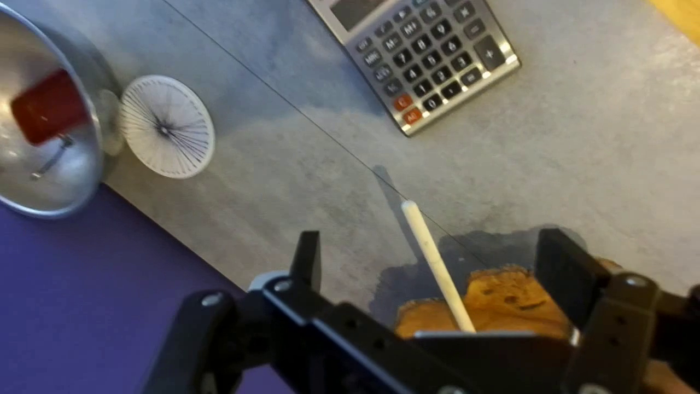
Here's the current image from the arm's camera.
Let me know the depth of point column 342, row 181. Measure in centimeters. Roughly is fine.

38 cm.

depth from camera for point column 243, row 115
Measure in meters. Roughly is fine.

0.38 m.

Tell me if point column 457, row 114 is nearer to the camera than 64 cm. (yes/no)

Yes.

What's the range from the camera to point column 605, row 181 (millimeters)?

319 mm.

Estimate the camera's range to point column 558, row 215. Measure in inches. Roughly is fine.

13 in.

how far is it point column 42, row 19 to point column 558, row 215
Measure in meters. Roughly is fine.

0.52 m.

